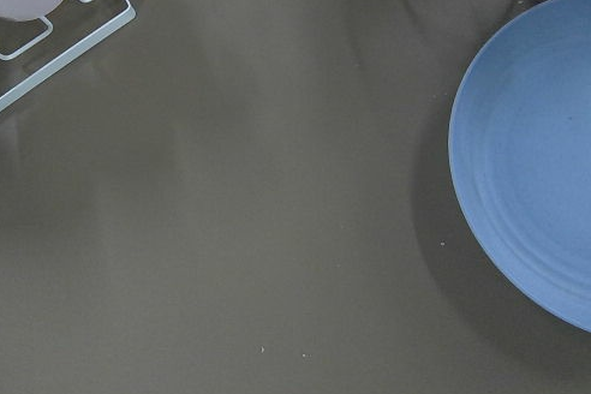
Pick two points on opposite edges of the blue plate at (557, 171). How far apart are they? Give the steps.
Physical span ≈ 19.5 cm
Opposite edges: (538, 4), (538, 304)
Span in pixels = 304 - 4 = 300 px
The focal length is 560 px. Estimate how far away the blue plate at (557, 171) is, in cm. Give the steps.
Distance = focal length × physical span / span in pixels = 560 × 19.5 / 300 = 36.4 cm
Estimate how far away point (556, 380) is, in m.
0.347
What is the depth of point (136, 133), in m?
0.407
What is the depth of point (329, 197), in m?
0.385
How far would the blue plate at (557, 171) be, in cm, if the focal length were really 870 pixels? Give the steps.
Distance = focal length × physical span / span in pixels = 870 × 19.5 / 300 = 56.5 cm
